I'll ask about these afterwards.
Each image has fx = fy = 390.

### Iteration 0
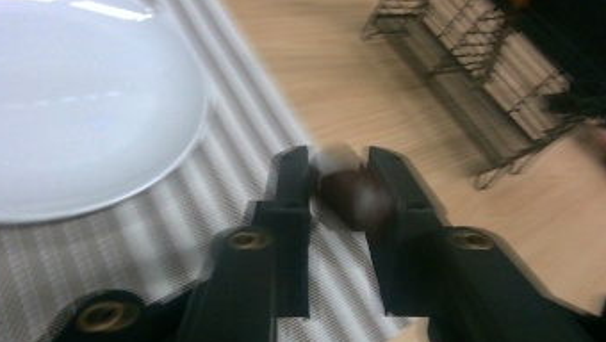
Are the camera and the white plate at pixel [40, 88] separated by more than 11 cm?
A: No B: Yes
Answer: B: Yes
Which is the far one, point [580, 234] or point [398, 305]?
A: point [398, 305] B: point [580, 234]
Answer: B: point [580, 234]
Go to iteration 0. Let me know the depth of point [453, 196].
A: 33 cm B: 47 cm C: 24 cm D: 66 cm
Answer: A: 33 cm
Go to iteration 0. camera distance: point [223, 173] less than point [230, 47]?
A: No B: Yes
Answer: B: Yes

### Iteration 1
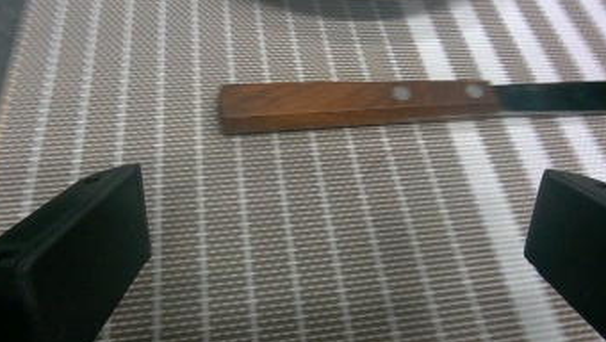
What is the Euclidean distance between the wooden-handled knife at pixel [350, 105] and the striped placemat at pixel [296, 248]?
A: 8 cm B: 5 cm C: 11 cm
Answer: B: 5 cm
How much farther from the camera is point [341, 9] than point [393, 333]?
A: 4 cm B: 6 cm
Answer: B: 6 cm
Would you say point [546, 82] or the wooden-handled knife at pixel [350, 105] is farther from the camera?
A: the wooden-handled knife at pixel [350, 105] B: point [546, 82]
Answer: B: point [546, 82]
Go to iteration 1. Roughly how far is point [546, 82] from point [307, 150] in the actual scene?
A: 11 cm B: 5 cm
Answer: A: 11 cm
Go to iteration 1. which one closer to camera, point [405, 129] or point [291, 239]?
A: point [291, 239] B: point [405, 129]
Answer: A: point [291, 239]
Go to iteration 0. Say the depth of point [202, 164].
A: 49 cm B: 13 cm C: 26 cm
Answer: C: 26 cm
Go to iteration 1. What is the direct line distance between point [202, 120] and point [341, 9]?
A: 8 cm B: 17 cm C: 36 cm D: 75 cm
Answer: A: 8 cm
